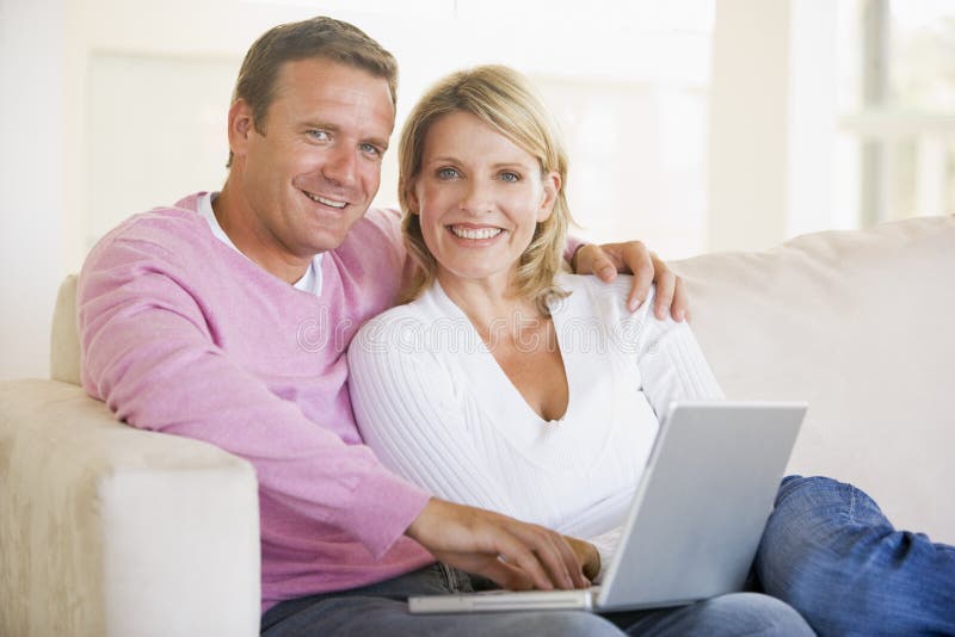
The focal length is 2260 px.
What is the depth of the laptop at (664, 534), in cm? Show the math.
Opposite edges: (411, 611), (806, 407)
True span ≈ 37.0 cm
Span in the image = √((806 − 411)² + (611 − 407)²) = 445 px
Depth = focal length × true span / span in the image = 2260 × 37.0 / 445 = 187.9 cm
